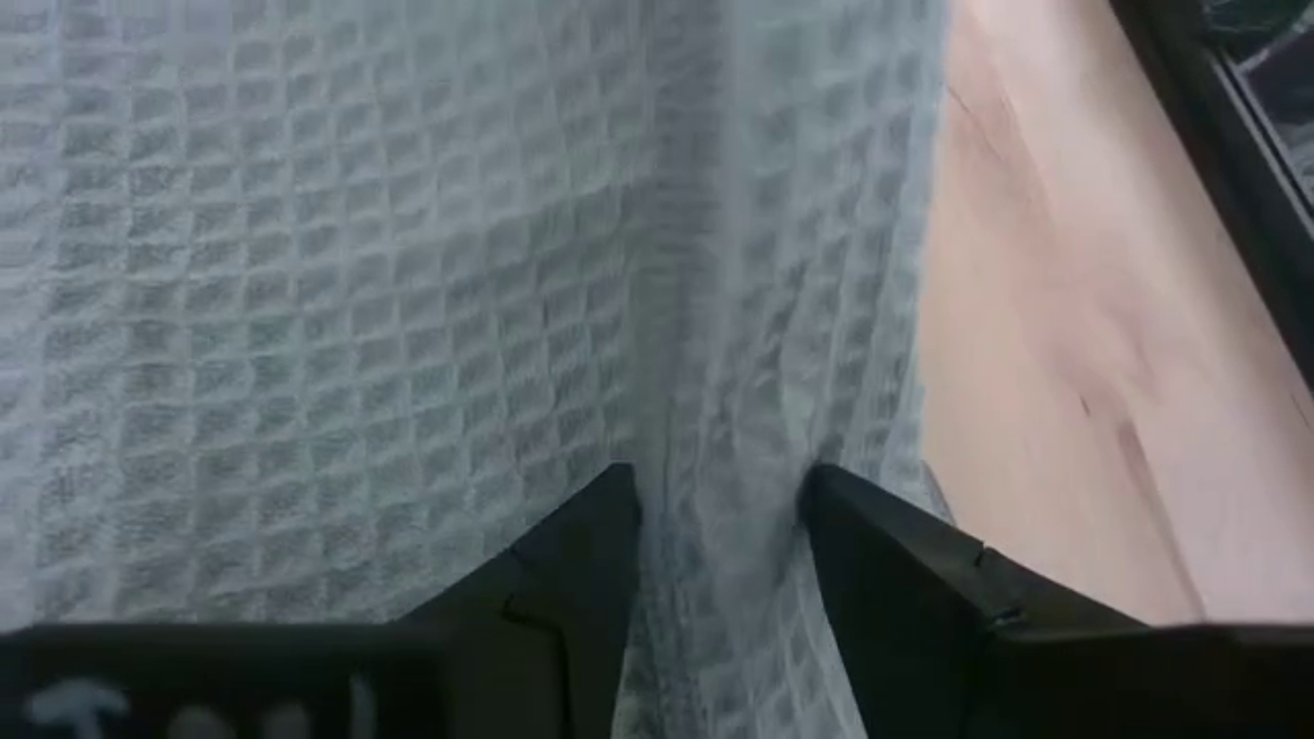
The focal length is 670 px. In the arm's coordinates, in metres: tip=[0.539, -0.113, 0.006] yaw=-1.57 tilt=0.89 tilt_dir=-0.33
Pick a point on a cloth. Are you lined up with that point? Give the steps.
Cloth: pixel (717, 493)
Spot straight below the gripper: (723, 486)
Offset right in the picture ≈ -0.004 m
Offset up in the picture ≈ -0.003 m
Picture right, in the arm's axes = (cos(yaw), sin(yaw)) = (cos(-1.57), sin(-1.57)) = (0.001, -1.000)
Picture up, in the arm's axes = (-sin(yaw), cos(yaw)) = (1.000, 0.001)
Move = offset right × picture right + offset up × picture up = -0.004 × (0.001, -1.000) + (-0.003) × (1.000, 0.001) = (-0.003, 0.004) m
Goal = tip + move = (0.539, -0.113) + (-0.003, 0.004) = (0.536, -0.109) m
Length of the move = √((-0.003)² + 0.004²) = 0.005 m
Lined up (within 0.02 m)? 0.005 < 0.02, so yes
